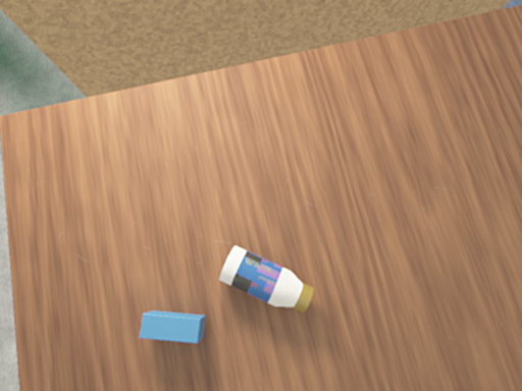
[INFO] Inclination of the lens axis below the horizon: 77°
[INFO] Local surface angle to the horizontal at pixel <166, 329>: 0°
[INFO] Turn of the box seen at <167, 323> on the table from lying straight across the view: 5°
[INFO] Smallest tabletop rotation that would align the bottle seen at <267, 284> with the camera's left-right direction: 24°
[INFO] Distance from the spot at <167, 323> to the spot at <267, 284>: 11.6 centimeters
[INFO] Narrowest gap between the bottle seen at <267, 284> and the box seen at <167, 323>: 4.5 centimeters
